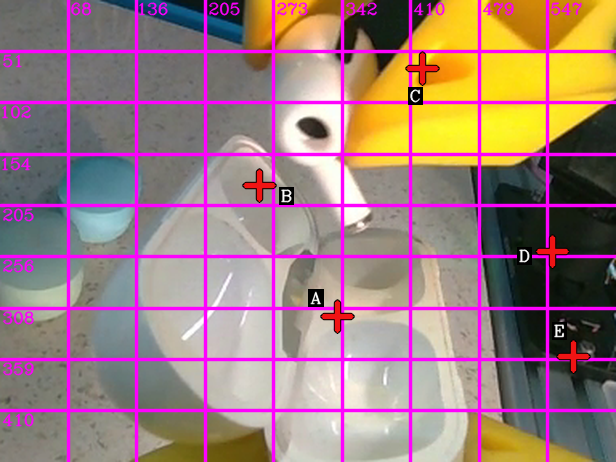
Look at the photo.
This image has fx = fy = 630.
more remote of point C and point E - point E
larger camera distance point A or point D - point D
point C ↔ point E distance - 13.0 inches
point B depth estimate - 3.8 inches
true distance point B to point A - 1.0 inches
